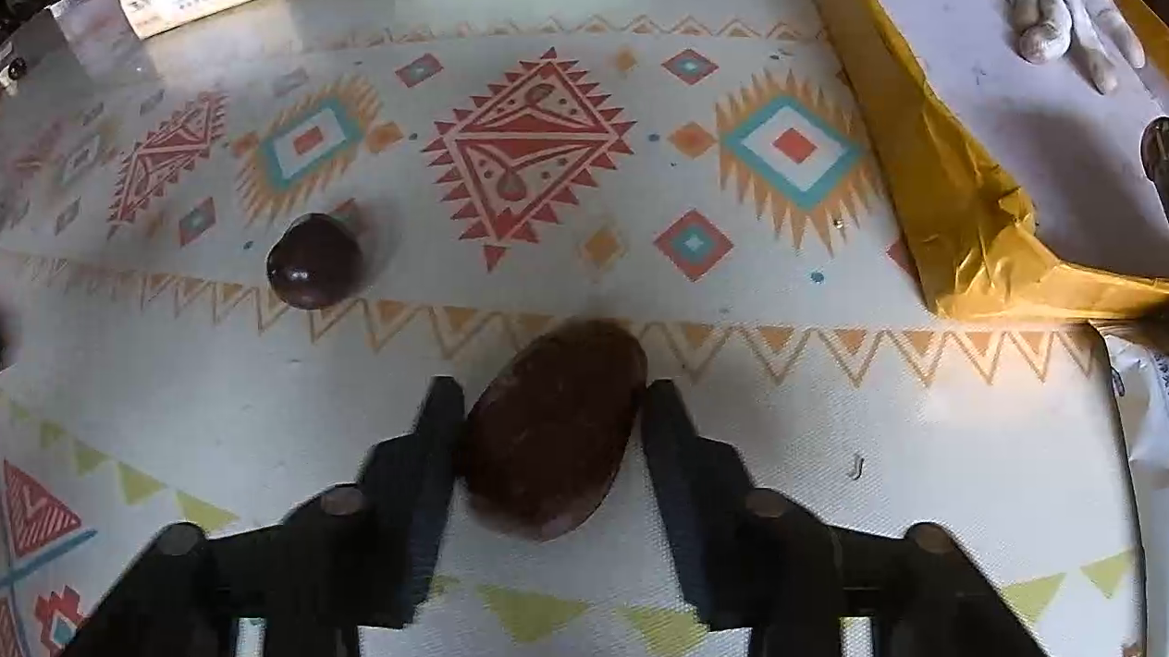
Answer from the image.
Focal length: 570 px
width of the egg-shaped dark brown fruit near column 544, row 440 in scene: 3.1 centimeters
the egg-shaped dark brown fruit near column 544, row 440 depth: 10.3 centimeters
